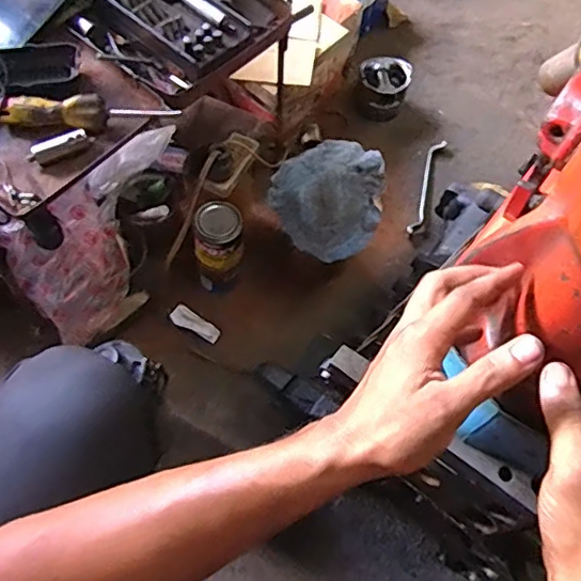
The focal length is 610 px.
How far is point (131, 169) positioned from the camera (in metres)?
0.940

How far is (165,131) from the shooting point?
918 millimetres

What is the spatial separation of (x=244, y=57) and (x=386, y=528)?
62.3cm

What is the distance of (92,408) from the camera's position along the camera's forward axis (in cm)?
45.4

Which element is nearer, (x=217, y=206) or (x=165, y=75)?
(x=165, y=75)

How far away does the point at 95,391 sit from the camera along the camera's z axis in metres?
0.458

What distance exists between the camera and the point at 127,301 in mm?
899

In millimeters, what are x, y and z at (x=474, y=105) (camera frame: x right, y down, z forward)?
(374, -376, 1249)

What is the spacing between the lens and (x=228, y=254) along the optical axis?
34.81 inches

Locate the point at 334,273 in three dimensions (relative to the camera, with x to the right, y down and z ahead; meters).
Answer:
(0.074, -0.028, 1.025)

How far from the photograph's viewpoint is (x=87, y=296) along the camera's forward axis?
0.855 m

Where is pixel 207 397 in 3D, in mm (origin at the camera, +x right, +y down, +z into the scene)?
(-122, 157, 903)

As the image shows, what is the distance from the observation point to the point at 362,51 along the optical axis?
1.227 metres

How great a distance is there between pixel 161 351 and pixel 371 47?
0.759m

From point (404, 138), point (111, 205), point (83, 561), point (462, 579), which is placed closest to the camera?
point (83, 561)

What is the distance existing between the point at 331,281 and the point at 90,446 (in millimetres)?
620

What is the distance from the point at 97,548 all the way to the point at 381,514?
1.804 ft

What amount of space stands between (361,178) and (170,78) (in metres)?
0.279

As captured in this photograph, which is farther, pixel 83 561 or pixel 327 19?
pixel 327 19

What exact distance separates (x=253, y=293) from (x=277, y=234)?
0.115 meters

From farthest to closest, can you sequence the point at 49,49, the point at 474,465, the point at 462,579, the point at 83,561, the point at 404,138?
the point at 404,138
the point at 462,579
the point at 49,49
the point at 474,465
the point at 83,561

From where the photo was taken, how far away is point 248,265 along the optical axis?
1.007 metres

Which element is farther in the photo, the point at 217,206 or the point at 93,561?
the point at 217,206
